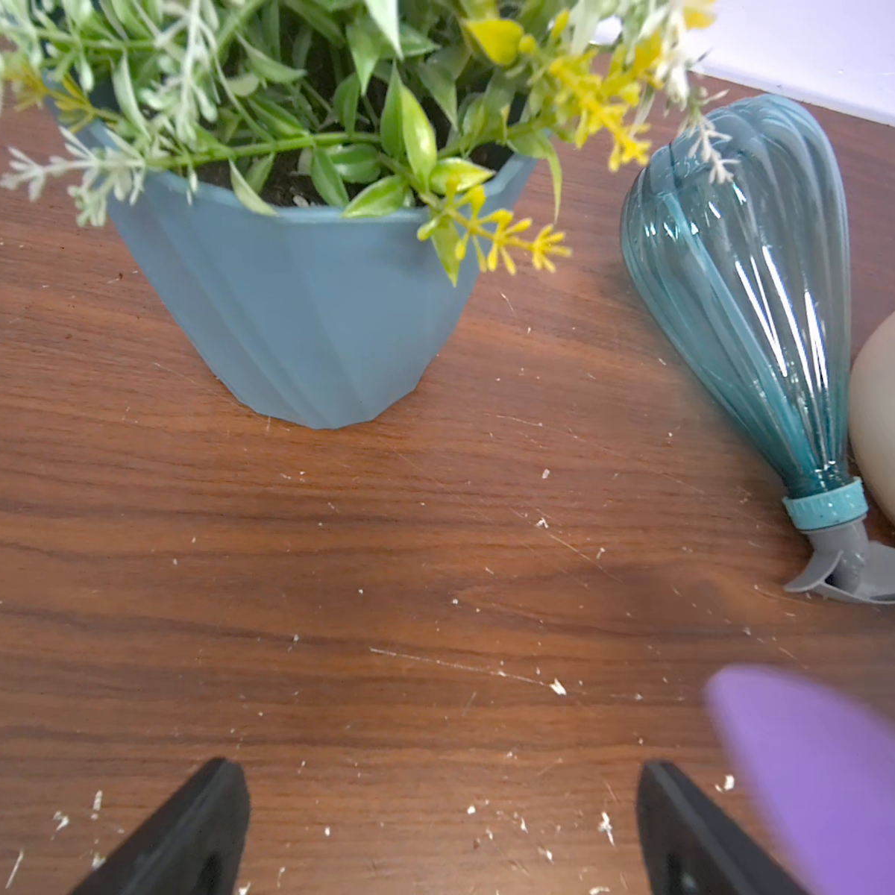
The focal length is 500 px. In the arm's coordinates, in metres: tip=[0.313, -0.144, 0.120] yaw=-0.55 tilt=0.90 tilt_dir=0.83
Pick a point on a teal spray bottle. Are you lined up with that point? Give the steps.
Teal spray bottle: pixel (748, 294)
Spot straight below the gripper: (372, 741)
Error right in the picture ≈ 0.155 m
Error up in the picture ≈ 0.169 m
Picture right, in the arm's axes = (cos(yaw), sin(yaw)) = (cos(-0.55), sin(-0.55)) = (0.853, -0.523)
Picture up, in the arm's axes = (-sin(yaw), cos(yaw)) = (0.523, 0.853)
Move = error right · picture right + error up · picture up = 0.155 · (0.853, -0.523) + 0.169 · (0.523, 0.853) = (0.221, 0.063) m
New position = tip + move = (0.313, -0.144) + (0.221, 0.063) = (0.534, -0.081) m
Length of the move = √(0.221² + 0.063²) = 0.230 m
Lined up (within 0.02 m)? 0.230 ≥ 0.02, so no
